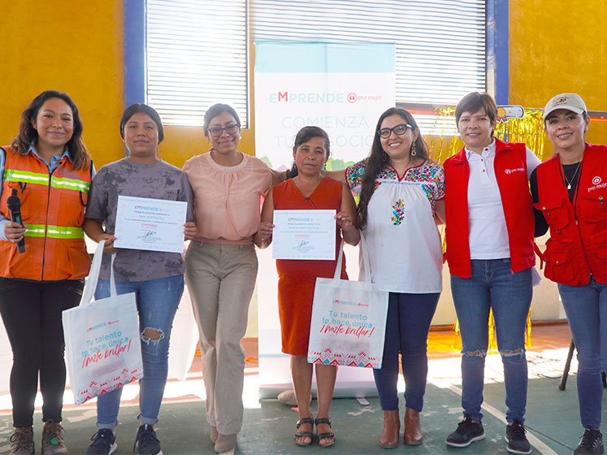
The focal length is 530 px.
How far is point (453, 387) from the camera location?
374 cm

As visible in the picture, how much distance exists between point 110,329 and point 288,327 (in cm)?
82

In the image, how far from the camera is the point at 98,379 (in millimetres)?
2280

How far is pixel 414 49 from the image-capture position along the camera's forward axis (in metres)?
6.44

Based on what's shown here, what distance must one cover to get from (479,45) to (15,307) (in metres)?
6.04

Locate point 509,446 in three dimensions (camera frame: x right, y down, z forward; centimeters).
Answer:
(98, 104, 250)

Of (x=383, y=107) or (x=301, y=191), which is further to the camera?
(x=383, y=107)

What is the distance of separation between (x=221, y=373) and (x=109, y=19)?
4.38 metres

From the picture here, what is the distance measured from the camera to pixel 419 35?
645cm

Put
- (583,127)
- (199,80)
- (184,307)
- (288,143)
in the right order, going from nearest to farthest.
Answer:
(583,127)
(184,307)
(288,143)
(199,80)

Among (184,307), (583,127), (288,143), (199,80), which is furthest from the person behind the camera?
(199,80)

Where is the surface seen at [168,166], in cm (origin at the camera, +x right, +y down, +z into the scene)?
(-65, -29, 256)

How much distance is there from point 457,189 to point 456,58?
4.65m

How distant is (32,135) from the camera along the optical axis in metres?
2.51

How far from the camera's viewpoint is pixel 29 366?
2480mm

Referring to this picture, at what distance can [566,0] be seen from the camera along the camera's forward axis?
655 cm

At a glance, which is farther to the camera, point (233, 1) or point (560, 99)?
point (233, 1)

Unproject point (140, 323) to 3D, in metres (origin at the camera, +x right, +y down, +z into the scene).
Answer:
(-0.76, 0.45, 2.51)

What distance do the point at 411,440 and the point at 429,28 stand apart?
17.4 feet

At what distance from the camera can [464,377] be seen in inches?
102

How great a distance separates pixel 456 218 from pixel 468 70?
187 inches

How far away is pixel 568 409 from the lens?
3.26 meters

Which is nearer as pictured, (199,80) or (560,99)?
(560,99)
